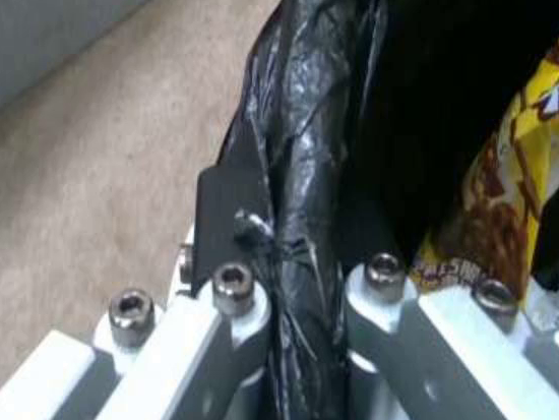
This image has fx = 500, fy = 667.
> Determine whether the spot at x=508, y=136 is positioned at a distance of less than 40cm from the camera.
Yes
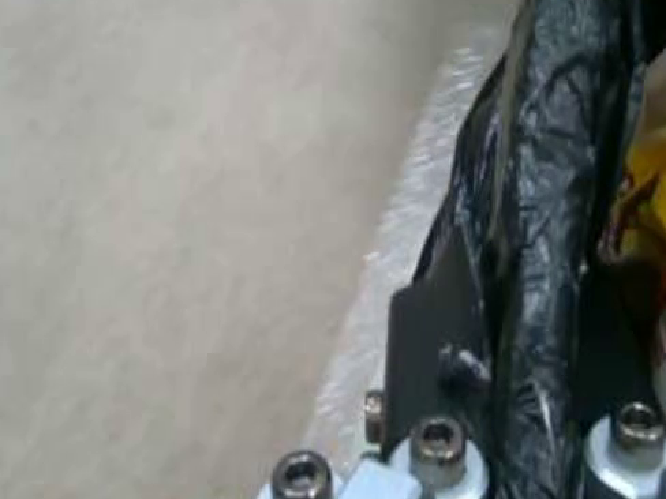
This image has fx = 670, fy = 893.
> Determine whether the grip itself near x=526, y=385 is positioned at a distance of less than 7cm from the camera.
No
